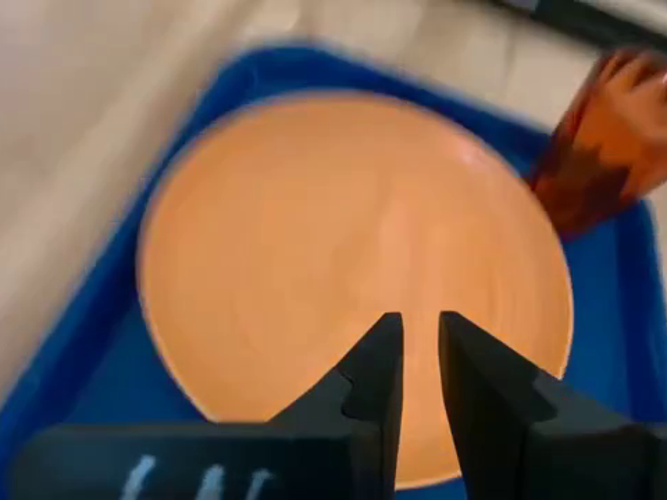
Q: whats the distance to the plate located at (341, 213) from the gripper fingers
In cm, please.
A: 19.2
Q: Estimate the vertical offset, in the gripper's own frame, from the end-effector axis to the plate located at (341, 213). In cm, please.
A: 2.4 down
